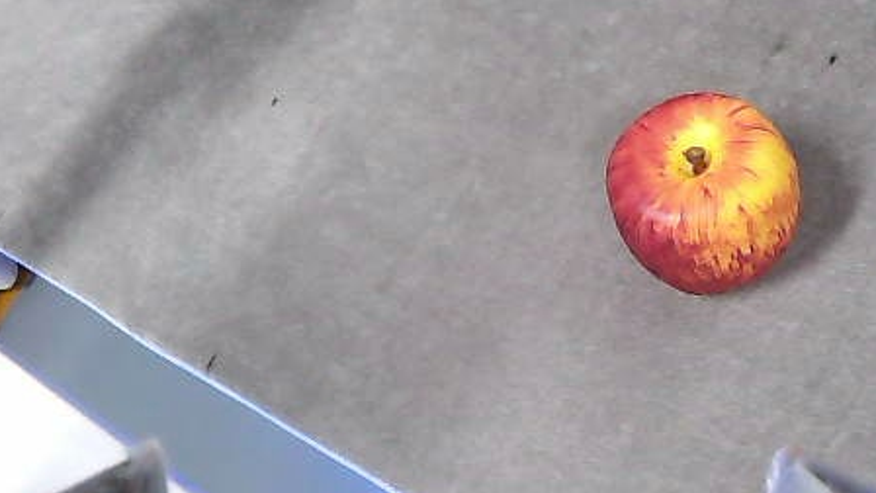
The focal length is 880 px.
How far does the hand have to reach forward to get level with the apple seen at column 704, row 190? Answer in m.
Around 0.190 m forward.
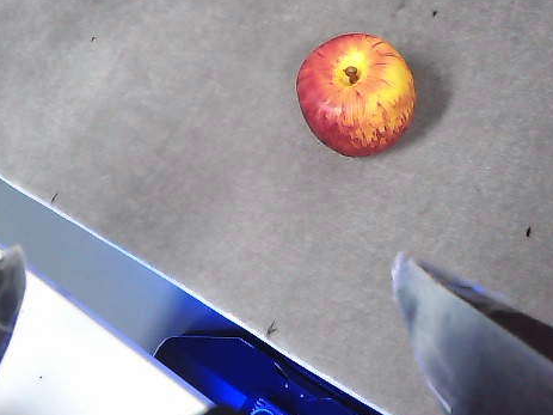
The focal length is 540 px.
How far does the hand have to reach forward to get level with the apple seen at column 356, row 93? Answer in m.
Around 0.190 m forward.
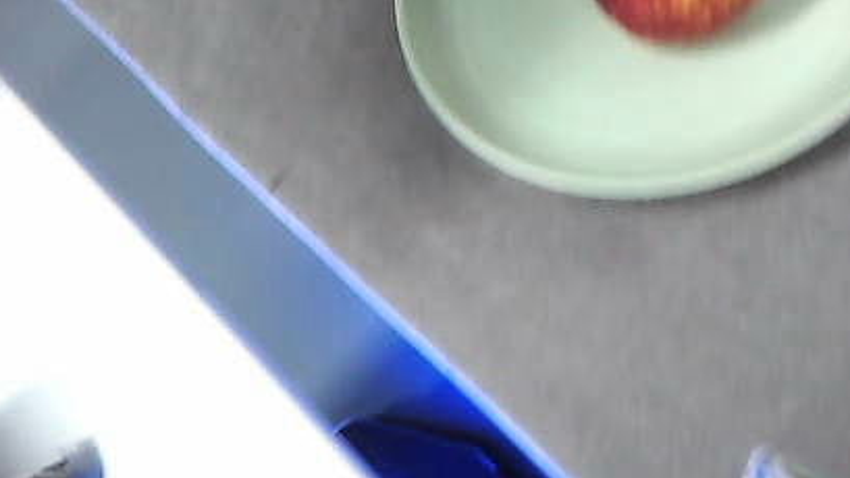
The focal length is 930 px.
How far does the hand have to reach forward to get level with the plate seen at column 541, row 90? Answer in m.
Around 0.264 m forward.
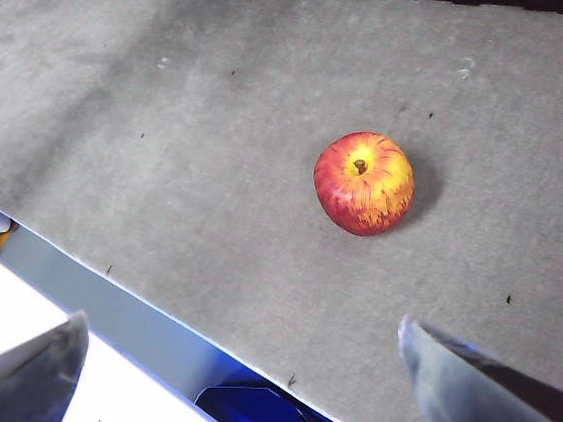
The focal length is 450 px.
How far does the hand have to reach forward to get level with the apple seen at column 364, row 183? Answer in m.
Around 0.191 m forward.
